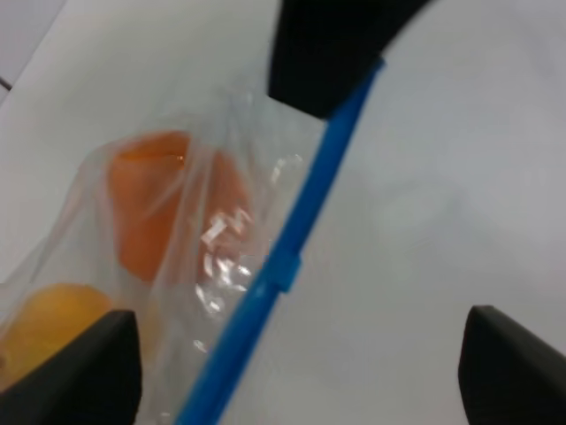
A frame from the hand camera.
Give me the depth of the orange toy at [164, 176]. 29.9 centimetres.
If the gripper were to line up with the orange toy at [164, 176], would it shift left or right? Left.
